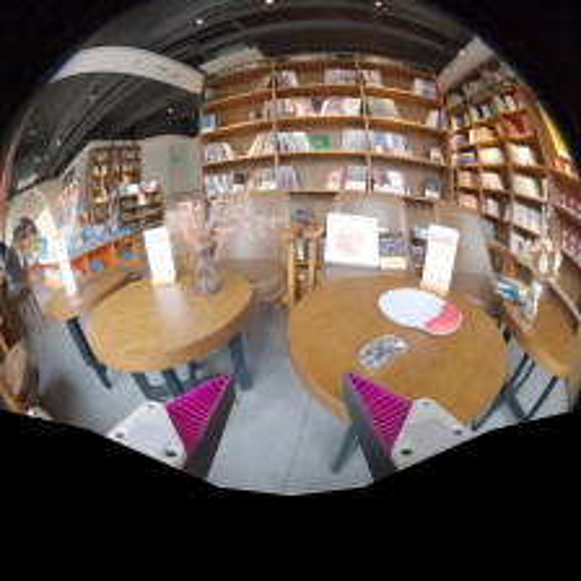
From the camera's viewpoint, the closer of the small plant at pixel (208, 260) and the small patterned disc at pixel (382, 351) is the small patterned disc.
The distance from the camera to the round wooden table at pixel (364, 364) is 40 centimeters.
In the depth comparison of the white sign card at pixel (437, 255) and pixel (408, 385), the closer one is pixel (408, 385).
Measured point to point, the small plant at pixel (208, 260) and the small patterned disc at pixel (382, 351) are 55 centimeters apart.
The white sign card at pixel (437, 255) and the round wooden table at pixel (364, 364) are 49 centimeters apart.
